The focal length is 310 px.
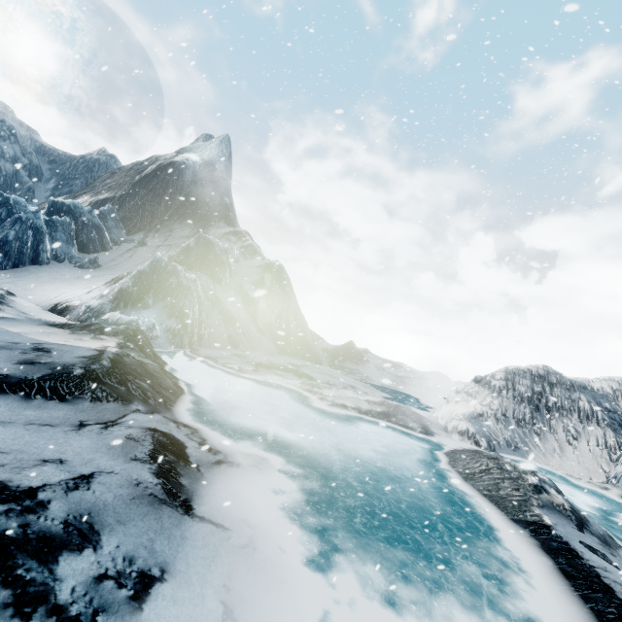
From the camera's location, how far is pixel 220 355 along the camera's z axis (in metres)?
20.7

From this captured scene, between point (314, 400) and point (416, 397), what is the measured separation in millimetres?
18102

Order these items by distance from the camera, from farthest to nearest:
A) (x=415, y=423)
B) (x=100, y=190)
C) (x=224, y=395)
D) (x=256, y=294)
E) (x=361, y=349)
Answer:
(x=361, y=349), (x=100, y=190), (x=256, y=294), (x=415, y=423), (x=224, y=395)

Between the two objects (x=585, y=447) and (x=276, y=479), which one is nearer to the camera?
(x=276, y=479)

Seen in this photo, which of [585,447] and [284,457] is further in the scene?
[585,447]

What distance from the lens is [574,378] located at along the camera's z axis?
20797 mm

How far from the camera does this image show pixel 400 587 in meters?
4.71

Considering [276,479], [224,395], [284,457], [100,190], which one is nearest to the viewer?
[276,479]

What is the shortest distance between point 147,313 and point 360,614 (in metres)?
20.4

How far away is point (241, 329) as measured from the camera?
27.7m

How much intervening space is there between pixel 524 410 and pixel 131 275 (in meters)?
26.7

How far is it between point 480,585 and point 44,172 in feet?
297

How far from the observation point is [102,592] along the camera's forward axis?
3049 mm

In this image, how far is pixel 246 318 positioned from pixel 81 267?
14.9 metres

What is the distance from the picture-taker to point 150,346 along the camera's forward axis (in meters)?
15.4

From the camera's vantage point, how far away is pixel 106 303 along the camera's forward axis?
64.6 feet

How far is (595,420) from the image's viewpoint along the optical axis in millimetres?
17359

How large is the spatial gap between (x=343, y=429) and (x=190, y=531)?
904 cm

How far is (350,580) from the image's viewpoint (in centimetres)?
454

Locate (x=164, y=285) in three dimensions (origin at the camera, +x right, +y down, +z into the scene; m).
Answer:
(-10.93, -1.93, 23.25)

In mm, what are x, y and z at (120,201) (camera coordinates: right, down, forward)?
(-24170, -13909, 39562)

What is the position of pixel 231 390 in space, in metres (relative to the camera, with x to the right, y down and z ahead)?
(-3.67, 3.67, 14.42)

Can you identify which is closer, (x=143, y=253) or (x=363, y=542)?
(x=363, y=542)
